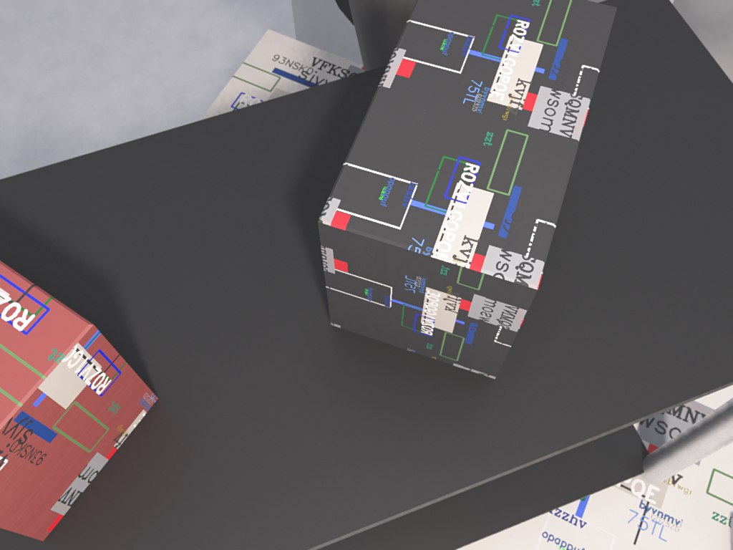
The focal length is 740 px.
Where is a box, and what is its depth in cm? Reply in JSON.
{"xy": [462, 175], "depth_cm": 22.5}
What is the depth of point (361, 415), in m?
0.275
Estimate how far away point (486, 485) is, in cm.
54.5
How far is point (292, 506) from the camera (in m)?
0.261
